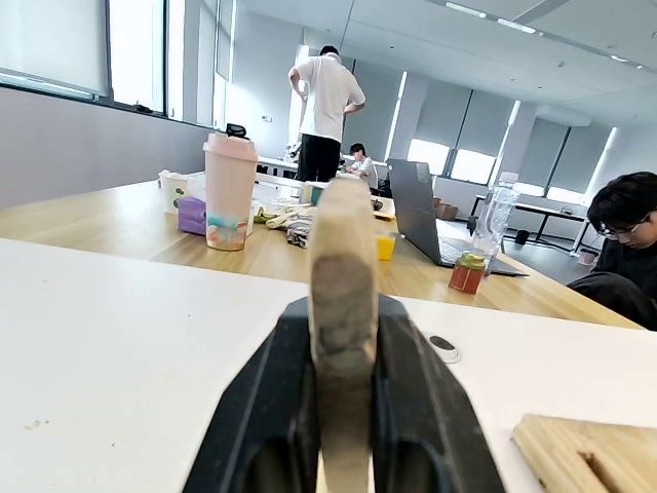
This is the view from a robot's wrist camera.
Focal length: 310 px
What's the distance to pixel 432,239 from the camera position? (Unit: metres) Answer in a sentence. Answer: Along the camera's viewing axis, pixel 432,239 is 0.712 metres out.
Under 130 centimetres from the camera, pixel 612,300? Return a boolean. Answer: True
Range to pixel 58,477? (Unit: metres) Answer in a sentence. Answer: Pixel 58,477 sits 0.154 metres from the camera.
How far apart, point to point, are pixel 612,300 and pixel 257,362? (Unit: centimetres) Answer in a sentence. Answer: Pixel 612,300 and pixel 257,362 are 105.3 centimetres apart.
